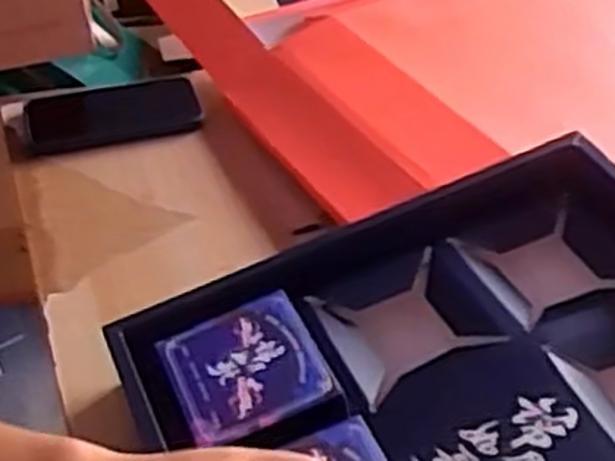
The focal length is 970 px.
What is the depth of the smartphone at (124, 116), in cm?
86.0
